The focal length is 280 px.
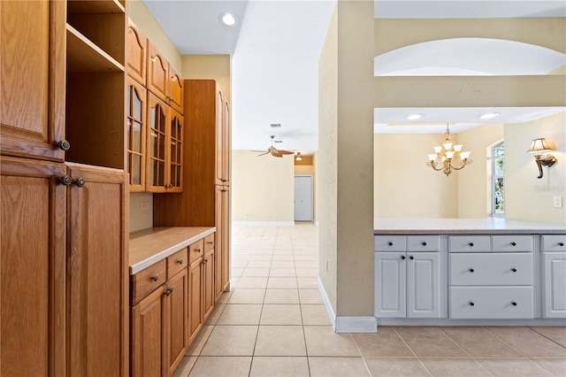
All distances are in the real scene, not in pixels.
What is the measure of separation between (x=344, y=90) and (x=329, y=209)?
1.16 m

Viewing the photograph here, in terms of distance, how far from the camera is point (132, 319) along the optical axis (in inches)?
52.9

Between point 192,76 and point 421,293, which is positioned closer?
point 421,293

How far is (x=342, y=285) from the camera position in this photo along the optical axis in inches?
95.3

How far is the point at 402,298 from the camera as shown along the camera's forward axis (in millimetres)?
2480

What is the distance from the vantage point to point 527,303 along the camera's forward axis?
8.18 ft

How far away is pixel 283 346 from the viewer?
2230mm

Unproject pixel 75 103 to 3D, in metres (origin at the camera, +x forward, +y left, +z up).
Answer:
(1.37, 1.02, 0.42)

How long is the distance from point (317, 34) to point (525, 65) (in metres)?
2.32

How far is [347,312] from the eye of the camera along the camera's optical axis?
2430mm

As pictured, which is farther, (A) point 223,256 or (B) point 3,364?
(A) point 223,256

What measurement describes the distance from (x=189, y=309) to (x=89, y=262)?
115cm

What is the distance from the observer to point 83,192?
1.03m

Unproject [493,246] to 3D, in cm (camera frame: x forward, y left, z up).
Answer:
(250, -190, -52)

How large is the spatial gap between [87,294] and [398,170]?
281 inches

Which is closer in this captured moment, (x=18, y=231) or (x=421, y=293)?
(x=18, y=231)

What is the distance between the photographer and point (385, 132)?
6.98 m

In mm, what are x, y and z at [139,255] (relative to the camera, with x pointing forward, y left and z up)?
(1565, 812, -377)

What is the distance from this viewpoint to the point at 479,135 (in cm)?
610

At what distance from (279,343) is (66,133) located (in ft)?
6.78

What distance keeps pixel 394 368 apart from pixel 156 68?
2876 millimetres

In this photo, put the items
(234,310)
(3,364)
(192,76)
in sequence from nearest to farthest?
(3,364) → (234,310) → (192,76)

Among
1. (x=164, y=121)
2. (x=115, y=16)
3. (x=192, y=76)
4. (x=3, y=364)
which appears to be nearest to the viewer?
(x=3, y=364)
